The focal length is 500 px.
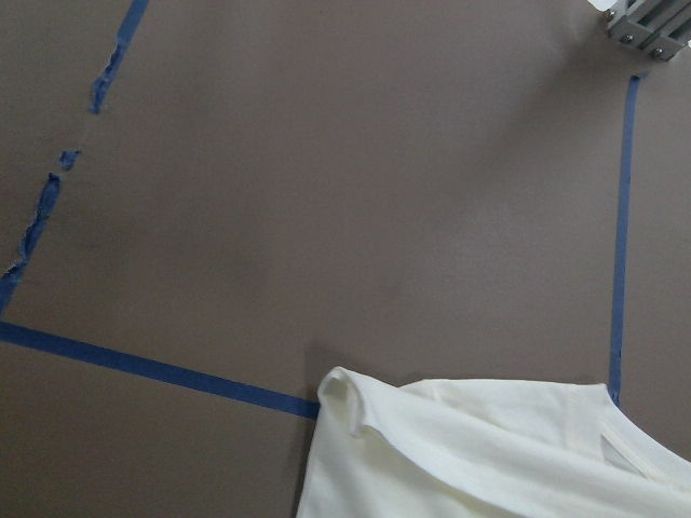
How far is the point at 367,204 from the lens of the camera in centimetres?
35.1

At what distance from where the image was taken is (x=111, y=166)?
0.315 meters

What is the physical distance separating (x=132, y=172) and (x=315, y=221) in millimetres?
120

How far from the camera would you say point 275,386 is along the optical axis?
303 millimetres

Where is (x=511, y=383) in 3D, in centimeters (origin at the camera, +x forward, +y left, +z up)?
(33.9, -11.2, -8.2)

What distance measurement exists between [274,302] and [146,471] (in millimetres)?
118

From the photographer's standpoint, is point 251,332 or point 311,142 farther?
point 311,142

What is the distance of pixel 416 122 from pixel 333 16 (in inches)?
4.13

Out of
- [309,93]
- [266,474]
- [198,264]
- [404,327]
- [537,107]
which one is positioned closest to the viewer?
[266,474]

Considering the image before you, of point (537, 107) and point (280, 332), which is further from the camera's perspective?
point (537, 107)

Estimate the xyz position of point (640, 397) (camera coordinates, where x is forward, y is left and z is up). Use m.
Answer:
(0.363, -0.214, -0.098)

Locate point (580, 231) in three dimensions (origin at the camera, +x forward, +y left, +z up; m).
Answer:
(0.391, -0.182, 0.024)

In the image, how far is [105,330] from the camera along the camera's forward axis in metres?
0.288

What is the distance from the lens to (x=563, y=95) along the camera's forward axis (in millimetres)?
423

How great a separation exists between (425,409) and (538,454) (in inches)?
3.26

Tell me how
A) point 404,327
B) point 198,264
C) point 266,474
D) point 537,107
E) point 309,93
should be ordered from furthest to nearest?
1. point 537,107
2. point 309,93
3. point 404,327
4. point 198,264
5. point 266,474

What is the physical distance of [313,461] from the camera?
29.5cm

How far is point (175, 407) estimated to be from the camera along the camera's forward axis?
0.287 m

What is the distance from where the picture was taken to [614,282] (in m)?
0.386

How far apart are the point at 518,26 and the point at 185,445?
1.362 feet

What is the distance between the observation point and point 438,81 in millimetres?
394

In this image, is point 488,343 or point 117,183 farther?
point 488,343
